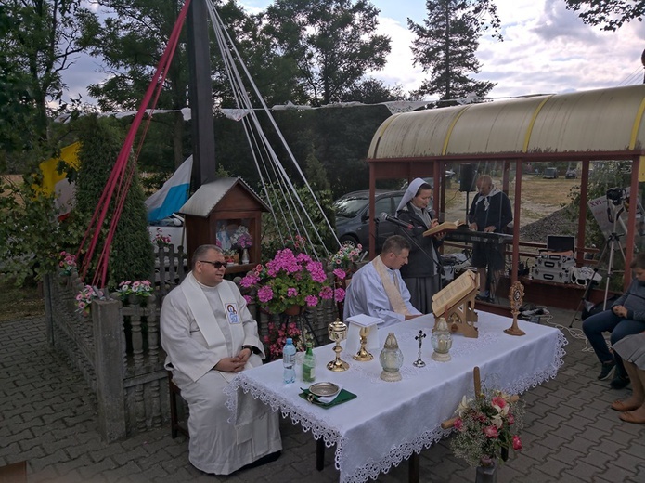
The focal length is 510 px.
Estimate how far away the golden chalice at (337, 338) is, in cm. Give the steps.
Edges: (336, 319), (339, 372)
Actual size ≈ 34.9 cm
Size in pixels = √((339 − 336)² + (372 − 319)²) = 53 px
Distance = focal length × actual size / size in pixels = 510 × 34.9 / 53 = 335.8 cm
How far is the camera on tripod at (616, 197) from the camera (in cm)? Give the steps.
Edges: (606, 197), (627, 197)
Actual size ≈ 27.4 cm
Size in pixels = 627 − 606 = 21 px
Distance = focal length × actual size / size in pixels = 510 × 27.4 / 21 = 665.4 cm
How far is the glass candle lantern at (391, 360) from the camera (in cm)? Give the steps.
Edges: (391, 332), (391, 382)
Actual size ≈ 30.4 cm
Size in pixels = 382 − 332 = 50 px
Distance = focal length × actual size / size in pixels = 510 × 30.4 / 50 = 310.1 cm
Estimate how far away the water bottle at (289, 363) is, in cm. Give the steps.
Edges: (289, 337), (289, 384)
Actual size ≈ 28.8 cm
Size in pixels = 384 − 337 = 47 px
Distance = focal length × actual size / size in pixels = 510 × 28.8 / 47 = 312.5 cm
